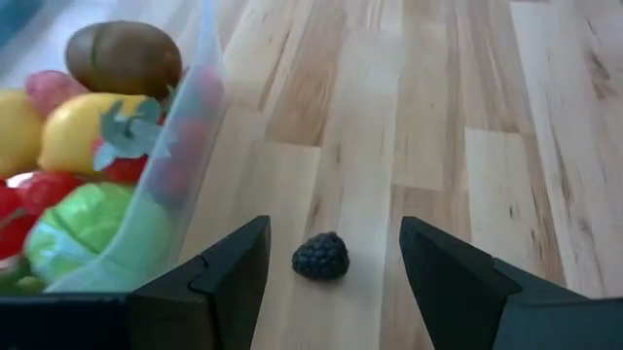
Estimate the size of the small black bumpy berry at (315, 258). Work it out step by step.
Real size ≈ 2.6 cm
Endpoints: (292, 263), (347, 252)
Apparent size = √((347 - 292)² + (263 - 252)²) = 56 px
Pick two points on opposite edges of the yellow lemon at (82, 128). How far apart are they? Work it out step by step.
Real size ≈ 4.7 cm
Endpoints: (54, 171), (106, 93)
Apparent size = √((106 - 54)² + (171 - 93)²) = 94 px
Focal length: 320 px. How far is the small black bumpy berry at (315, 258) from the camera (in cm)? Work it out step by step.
Distance from the camera = focal length × real size / apparent size = 320 × 2.6 / 56 = 14.9 cm
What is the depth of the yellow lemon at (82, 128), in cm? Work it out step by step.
Distance from the camera = focal length × real size / apparent size = 320 × 4.7 / 94 = 16.0 cm
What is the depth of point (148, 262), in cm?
14.0
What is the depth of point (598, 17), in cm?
24.9
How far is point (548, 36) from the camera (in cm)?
24.0
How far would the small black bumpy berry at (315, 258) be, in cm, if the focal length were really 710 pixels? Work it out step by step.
Distance from the camera = focal length × real size / apparent size = 710 × 2.6 / 56 = 33.0 cm
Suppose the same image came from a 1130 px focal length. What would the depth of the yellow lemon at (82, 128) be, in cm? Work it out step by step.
Distance from the camera = focal length × real size / apparent size = 1130 × 4.7 / 94 = 56.5 cm
